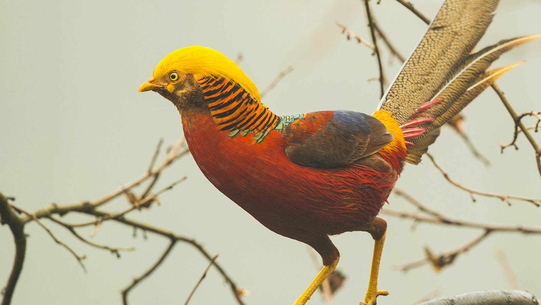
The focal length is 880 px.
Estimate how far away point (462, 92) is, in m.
1.081
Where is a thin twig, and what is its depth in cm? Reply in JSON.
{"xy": [483, 194], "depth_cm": 108.4}
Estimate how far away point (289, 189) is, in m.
0.876
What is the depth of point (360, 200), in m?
0.936
